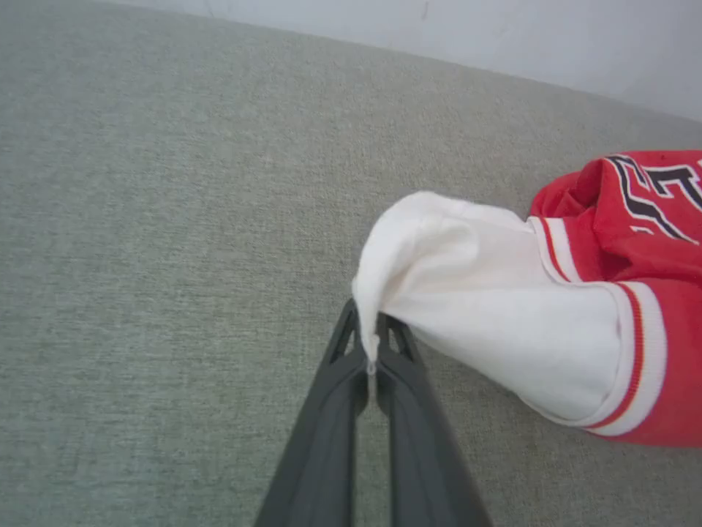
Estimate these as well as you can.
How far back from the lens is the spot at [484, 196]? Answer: 226 millimeters
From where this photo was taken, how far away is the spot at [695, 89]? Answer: 505 millimeters
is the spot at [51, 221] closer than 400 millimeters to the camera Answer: yes
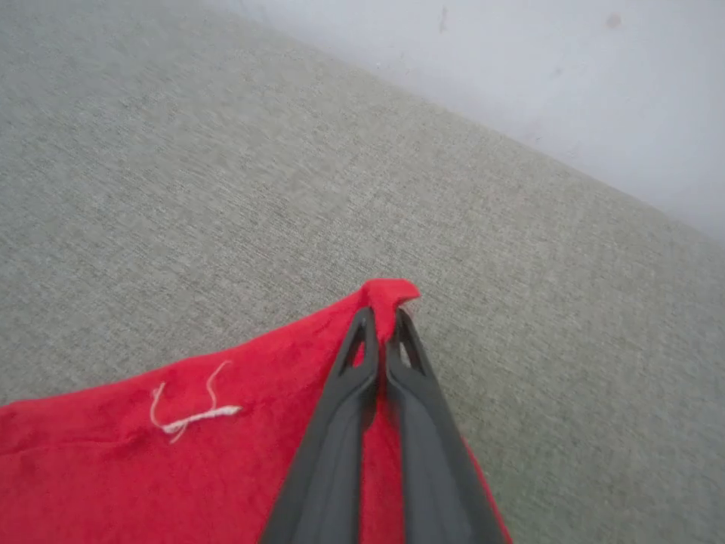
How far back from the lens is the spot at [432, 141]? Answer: 230 millimeters
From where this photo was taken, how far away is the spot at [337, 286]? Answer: 165 millimeters
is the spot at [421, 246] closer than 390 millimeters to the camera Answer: yes
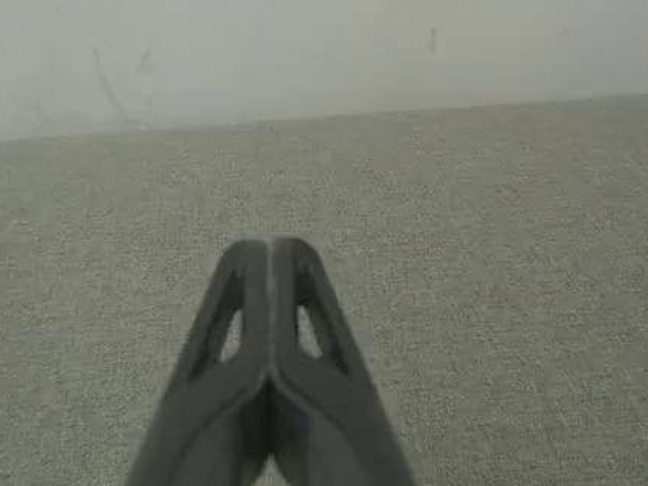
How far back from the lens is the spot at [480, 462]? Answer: 262 millimeters
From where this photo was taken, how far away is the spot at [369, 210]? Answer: 376 millimeters
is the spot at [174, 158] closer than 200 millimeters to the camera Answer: no
